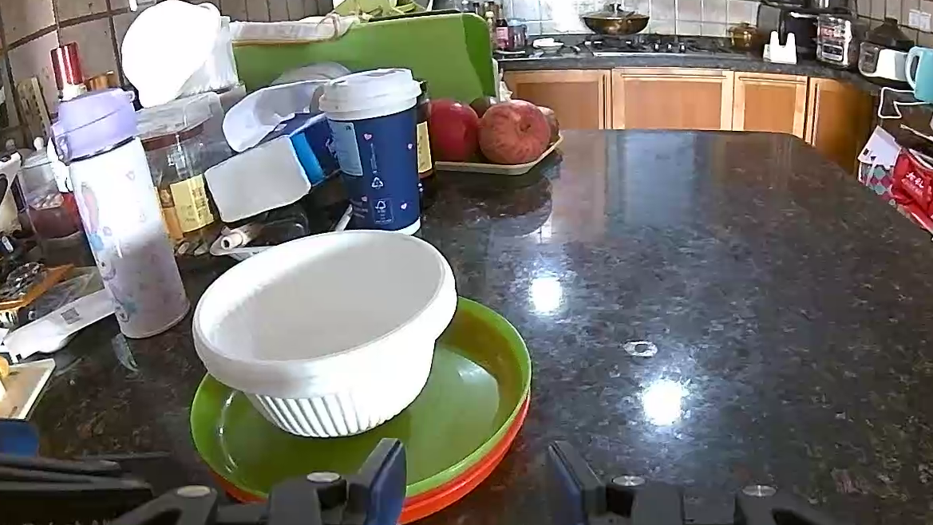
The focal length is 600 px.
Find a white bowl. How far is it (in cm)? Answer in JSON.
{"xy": [326, 329], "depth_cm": 33.1}
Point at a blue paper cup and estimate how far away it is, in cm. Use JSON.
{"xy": [369, 109], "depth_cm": 48.1}
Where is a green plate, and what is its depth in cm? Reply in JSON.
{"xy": [472, 397], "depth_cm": 33.4}
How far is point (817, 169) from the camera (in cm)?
67.7
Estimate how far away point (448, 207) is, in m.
0.613
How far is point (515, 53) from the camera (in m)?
2.673
